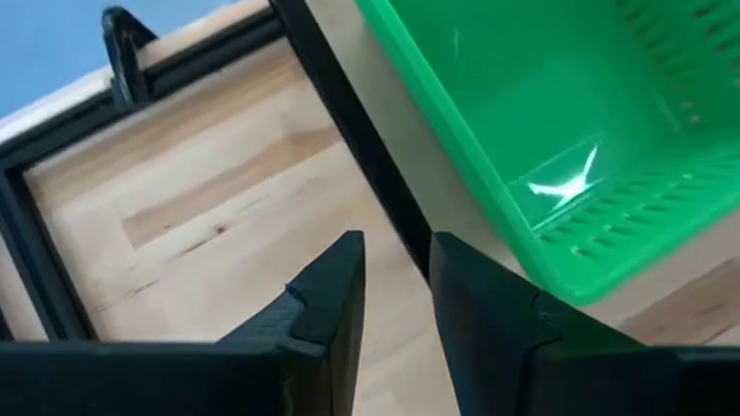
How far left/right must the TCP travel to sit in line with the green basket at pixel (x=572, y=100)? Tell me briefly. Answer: About 8.2 centimeters right.
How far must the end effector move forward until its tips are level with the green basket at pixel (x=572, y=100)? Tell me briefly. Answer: Close to 10.4 centimeters.
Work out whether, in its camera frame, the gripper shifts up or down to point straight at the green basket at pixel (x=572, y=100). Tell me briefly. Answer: Direction: up.
